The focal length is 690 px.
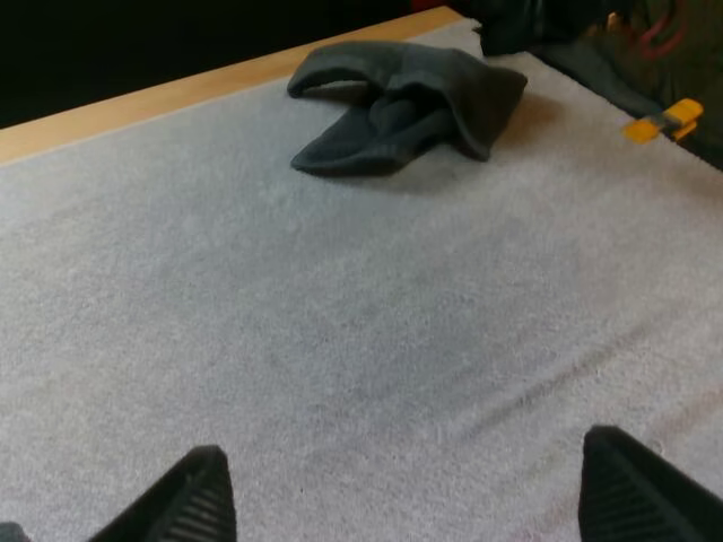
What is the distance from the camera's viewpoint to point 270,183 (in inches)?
25.59

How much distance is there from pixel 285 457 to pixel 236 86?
0.452 meters

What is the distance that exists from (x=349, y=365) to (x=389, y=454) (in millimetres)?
78

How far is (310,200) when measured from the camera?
2.090 ft

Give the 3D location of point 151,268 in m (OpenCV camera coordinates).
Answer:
(-0.185, -0.012, 0.569)

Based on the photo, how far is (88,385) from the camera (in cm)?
49.0

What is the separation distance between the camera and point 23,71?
0.736m

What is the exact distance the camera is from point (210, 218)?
0.613 metres

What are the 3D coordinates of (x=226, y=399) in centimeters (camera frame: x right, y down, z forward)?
(-10.7, 8.3, 49.1)

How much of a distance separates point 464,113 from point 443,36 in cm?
23.5

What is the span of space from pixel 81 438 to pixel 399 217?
1.046 ft

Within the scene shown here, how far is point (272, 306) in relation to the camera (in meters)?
0.551

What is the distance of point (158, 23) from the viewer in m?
0.782

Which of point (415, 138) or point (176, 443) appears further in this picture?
point (415, 138)

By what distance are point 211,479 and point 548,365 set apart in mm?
464

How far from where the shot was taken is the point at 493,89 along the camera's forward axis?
710 millimetres

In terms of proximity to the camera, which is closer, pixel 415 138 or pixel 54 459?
pixel 54 459

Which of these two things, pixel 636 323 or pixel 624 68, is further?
pixel 624 68

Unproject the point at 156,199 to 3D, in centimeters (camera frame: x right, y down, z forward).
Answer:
(-19.9, -7.5, 62.5)

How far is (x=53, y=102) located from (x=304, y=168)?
0.319 metres

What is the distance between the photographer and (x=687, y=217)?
65.4cm
